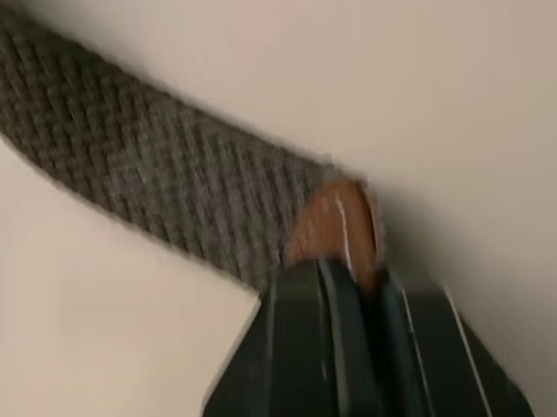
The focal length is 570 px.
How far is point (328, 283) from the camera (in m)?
0.080
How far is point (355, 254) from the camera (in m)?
0.089
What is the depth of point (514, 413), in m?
0.063
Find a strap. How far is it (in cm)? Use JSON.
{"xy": [212, 189], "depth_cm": 12.4}
